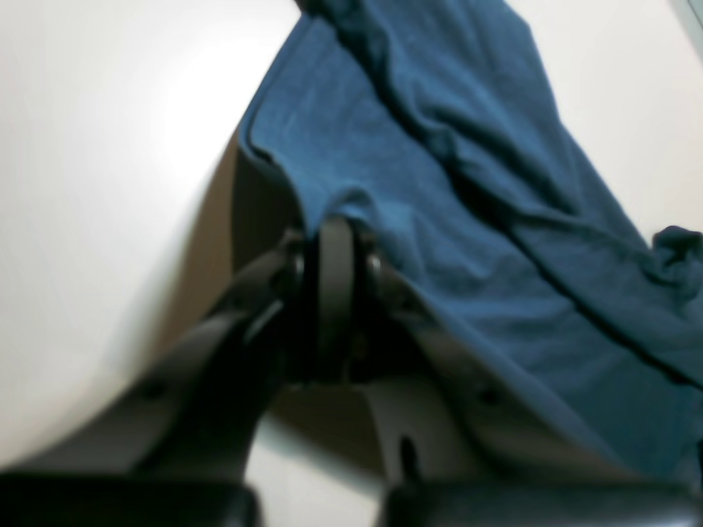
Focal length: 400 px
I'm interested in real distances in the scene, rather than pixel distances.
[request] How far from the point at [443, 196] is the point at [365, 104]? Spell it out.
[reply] seven centimetres
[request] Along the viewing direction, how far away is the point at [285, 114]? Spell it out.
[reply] twenty centimetres
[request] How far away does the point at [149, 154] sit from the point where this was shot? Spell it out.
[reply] seventeen centimetres
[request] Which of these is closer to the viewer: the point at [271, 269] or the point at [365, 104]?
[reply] the point at [271, 269]
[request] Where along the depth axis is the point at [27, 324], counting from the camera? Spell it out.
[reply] fourteen centimetres
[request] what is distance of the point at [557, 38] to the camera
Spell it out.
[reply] thirty-four centimetres
